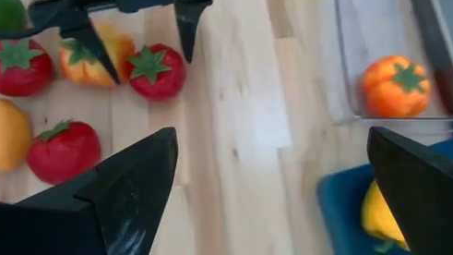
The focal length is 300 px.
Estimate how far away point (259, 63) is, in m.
0.405
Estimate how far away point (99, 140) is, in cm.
35.8
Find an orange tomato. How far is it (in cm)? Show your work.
Position in the image: (396, 84)
Opposite edges: (396, 55), (396, 116)
Size in the image = 116 - 55 = 61 px
Physical size ~ 7.4 cm
Distance = focal length * physical size / size in the image = 300 * 7.4 / 61 = 36.4 cm
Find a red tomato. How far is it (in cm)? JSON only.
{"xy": [64, 153], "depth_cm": 29.2}
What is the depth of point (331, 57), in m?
0.418
